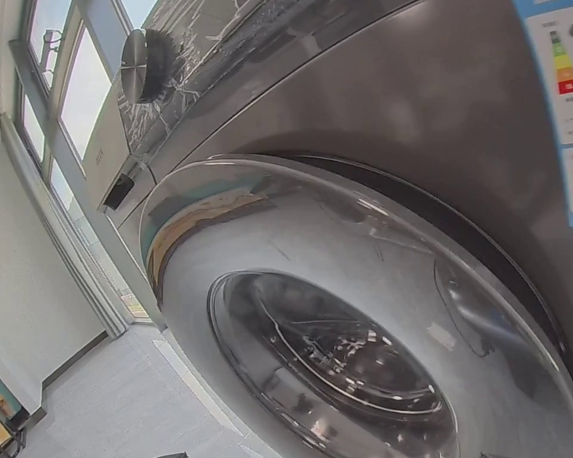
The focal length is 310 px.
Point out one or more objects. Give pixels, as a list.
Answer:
- door (337,375)

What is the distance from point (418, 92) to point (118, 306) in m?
3.760

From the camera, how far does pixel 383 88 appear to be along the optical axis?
0.140 metres

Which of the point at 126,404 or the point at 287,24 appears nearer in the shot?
the point at 287,24

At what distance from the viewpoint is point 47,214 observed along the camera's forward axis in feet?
10.106

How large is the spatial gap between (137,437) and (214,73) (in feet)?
5.009

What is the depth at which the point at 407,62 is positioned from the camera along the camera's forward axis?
128 mm

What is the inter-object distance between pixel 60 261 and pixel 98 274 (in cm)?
52.5

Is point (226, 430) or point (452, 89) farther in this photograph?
point (226, 430)

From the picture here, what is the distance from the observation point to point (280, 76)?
0.170m

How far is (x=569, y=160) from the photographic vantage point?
0.098 meters

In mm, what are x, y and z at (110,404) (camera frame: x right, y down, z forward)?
(-1135, 1023, 1595)

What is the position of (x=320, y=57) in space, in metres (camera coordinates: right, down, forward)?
(0.015, -0.088, 0.152)

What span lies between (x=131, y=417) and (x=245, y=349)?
146.1cm

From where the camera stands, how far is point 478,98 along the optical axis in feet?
0.378

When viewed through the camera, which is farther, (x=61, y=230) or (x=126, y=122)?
(x=61, y=230)

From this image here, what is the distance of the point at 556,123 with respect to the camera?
9.7 cm

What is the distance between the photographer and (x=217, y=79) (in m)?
0.193
